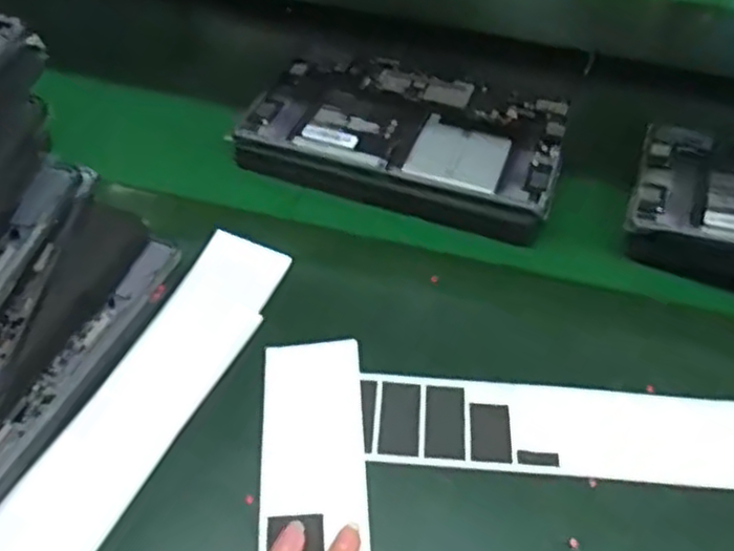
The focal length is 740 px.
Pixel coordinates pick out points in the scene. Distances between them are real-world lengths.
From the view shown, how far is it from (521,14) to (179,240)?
852 mm

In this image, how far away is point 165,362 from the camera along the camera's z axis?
18.24 inches

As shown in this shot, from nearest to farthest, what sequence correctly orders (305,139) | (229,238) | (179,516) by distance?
(179,516)
(229,238)
(305,139)

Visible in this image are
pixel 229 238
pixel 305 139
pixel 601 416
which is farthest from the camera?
pixel 305 139

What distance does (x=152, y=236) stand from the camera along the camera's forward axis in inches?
19.68

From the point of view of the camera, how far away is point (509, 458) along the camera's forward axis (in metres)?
0.426

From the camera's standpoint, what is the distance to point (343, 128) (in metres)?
0.606

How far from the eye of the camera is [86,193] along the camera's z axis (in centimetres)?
47.6

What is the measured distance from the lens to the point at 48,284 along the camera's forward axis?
0.438 metres

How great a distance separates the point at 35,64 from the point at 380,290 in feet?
0.820

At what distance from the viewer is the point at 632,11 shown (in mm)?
1115

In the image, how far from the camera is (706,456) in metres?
0.426

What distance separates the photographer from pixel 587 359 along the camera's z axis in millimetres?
477

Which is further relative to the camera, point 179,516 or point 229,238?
point 229,238

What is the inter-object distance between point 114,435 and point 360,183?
0.253m

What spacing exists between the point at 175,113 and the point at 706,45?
830 millimetres

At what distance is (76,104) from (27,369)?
10.91 inches

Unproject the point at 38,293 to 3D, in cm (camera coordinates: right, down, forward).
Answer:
(-18.7, 1.0, 43.4)

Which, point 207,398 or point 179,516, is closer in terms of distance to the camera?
point 179,516

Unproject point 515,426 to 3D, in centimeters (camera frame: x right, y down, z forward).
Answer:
(8.8, 8.9, 43.9)

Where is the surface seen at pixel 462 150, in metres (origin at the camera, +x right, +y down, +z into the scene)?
(0.077, -0.101, 0.591)

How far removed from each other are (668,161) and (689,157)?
1.7 cm
